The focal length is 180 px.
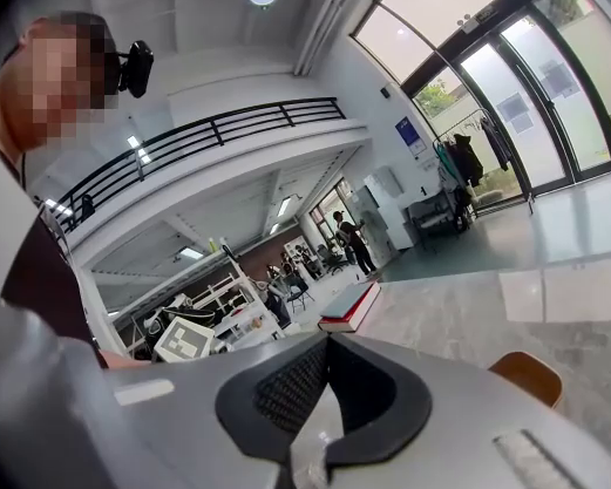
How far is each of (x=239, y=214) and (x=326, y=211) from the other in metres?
2.424

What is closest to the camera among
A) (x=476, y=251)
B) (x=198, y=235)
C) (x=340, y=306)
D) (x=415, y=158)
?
(x=340, y=306)

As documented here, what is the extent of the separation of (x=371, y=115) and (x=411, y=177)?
1.493 m

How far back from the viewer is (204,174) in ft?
7.002

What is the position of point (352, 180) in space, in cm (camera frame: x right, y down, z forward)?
(116.2, -165.0, 423.2)

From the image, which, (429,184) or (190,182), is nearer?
(190,182)

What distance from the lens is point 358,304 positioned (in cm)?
61.6

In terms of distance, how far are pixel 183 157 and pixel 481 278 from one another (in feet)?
10.914

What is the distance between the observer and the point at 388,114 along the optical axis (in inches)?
102.40

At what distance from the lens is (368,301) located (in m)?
0.646

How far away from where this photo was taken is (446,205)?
7.896 ft

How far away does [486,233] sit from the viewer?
1.668 metres

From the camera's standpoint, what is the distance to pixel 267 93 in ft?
9.802

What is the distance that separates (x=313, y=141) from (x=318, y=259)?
10.974 ft

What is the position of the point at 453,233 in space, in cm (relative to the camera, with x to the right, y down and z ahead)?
(246.5, -18.5, 236.4)

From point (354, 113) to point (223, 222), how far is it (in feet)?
12.556

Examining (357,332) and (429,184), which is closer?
(357,332)

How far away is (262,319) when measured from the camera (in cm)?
274.1

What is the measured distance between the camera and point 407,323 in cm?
43.1

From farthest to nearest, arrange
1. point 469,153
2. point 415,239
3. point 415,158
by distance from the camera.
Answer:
1. point 415,239
2. point 415,158
3. point 469,153

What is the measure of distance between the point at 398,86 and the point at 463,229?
2.811 metres

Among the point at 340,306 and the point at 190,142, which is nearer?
the point at 340,306

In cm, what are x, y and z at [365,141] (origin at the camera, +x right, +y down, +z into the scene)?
(117.5, -213.8, 319.8)
